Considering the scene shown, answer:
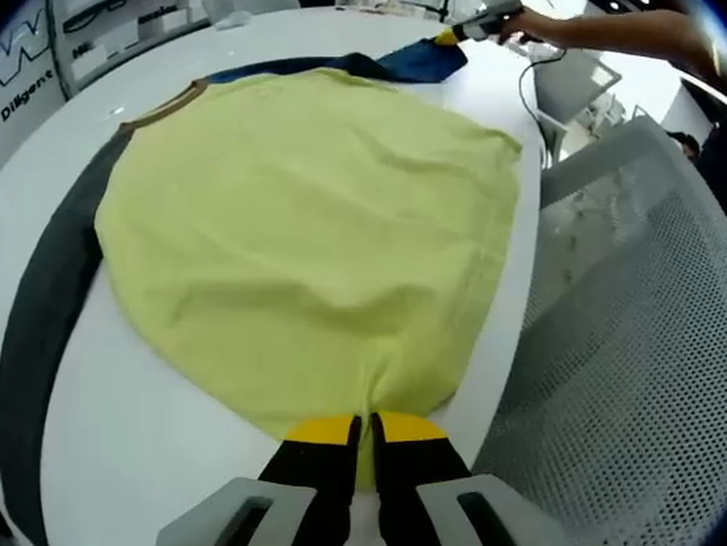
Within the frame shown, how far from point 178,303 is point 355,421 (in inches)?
4.45

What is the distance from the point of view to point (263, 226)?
164 millimetres

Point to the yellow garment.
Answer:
[312,236]

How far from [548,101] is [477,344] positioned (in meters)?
1.06

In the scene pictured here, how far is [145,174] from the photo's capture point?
0.570 ft

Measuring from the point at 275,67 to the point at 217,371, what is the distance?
1.250 feet

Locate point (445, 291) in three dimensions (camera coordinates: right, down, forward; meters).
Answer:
(0.047, 0.010, 0.156)

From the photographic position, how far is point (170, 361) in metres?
0.11

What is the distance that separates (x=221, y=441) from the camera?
0.330 feet

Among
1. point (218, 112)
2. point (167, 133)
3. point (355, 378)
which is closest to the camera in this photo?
point (355, 378)

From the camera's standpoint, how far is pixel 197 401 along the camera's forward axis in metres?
0.11

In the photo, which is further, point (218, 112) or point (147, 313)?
point (218, 112)

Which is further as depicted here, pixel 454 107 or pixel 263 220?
pixel 454 107

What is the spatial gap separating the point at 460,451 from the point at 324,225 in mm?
151

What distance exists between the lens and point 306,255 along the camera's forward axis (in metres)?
0.16

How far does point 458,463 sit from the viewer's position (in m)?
0.07

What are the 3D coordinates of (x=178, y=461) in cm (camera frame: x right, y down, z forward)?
(-9.0, 9.0, 9.0)

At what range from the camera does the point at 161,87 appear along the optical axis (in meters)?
0.28
